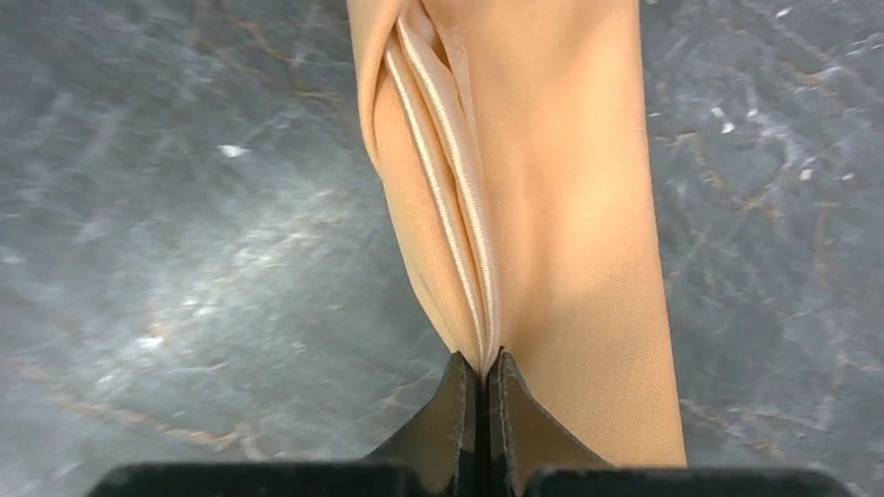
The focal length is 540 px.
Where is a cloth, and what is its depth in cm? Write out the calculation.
Pixel: (503, 99)
Endpoints: (400, 244), (653, 218)
Apparent size = √((653 − 400)² + (244 − 218)²) = 254 px
Real size ≈ 7.3 cm
Depth = focal length × real size ÷ apparent size = 540 × 7.3 ÷ 254 = 15.5 cm
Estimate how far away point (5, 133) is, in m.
0.145
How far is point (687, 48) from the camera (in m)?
0.172
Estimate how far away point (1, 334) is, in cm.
14.5
